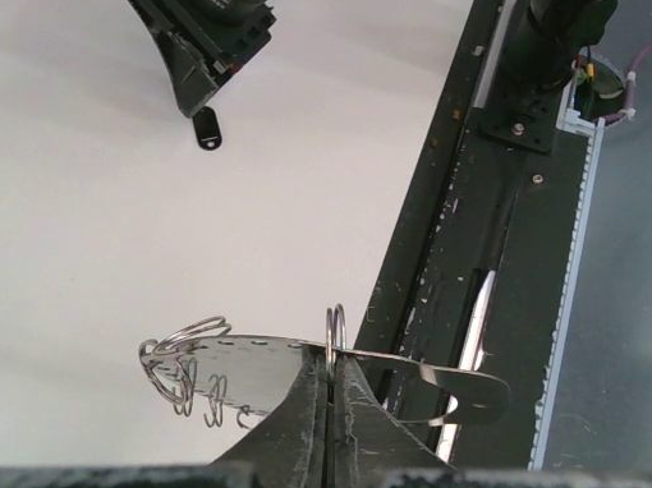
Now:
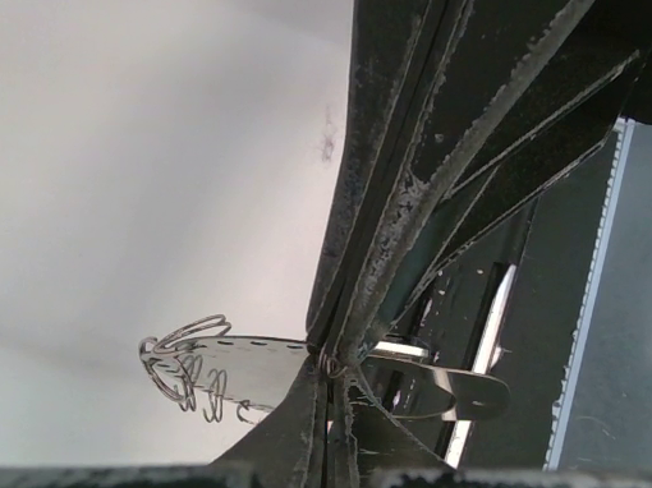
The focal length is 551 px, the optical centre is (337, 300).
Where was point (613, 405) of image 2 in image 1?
[593, 402]
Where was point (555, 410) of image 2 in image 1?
[538, 409]
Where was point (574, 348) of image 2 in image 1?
[554, 348]
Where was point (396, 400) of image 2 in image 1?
[385, 407]
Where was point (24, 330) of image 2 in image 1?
[20, 356]
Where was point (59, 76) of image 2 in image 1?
[43, 105]
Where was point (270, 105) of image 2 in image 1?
[251, 125]
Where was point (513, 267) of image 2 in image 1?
[492, 273]
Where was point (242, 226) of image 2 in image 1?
[228, 245]
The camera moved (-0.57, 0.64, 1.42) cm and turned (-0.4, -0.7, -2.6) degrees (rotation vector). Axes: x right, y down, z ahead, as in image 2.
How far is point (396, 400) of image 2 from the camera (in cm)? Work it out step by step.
Same point in image 1: (385, 407)
Lens distortion: small
With the camera's turn undone = (385, 407) rotated by (0.4, 0.7, 2.6) degrees = (387, 405)
Shift in x = 387 − 396 = -9 px, too small to triangulate
Depth by eye ≈ 40.6 cm
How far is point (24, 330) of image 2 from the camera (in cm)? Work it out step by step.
Same point in image 1: (20, 356)
Lens distortion: small
With the camera's turn undone = (20, 356) rotated by (0.4, 0.7, 2.6) degrees = (27, 338)
Shift in y = 338 − 330 = 8 px, too small to triangulate
Depth by eye ≈ 40.2 cm
